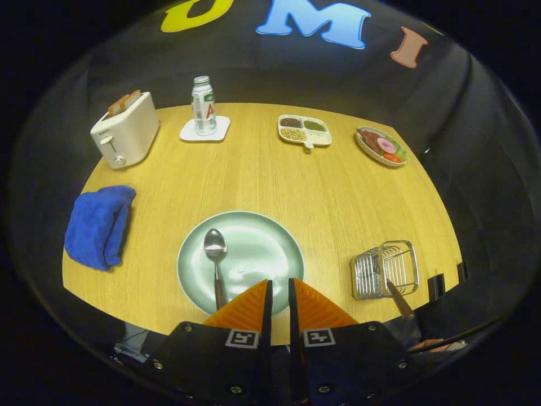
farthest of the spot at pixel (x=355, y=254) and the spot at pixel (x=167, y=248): the spot at pixel (x=355, y=254)
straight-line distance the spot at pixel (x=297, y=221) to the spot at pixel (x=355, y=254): 5 in
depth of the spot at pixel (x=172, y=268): 10 in
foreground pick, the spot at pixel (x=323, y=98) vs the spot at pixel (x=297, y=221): the spot at pixel (x=297, y=221)
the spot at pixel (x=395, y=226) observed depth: 14 in
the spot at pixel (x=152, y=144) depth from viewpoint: 15 in
